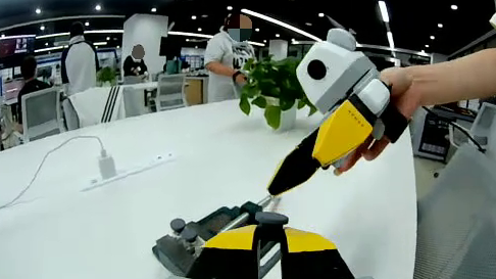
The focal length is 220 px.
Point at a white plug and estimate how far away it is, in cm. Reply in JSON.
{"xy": [107, 164], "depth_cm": 39.5}
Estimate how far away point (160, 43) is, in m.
4.795
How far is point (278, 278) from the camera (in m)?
0.223
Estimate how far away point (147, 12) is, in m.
4.285
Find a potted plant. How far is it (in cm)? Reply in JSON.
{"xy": [273, 89], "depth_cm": 77.9}
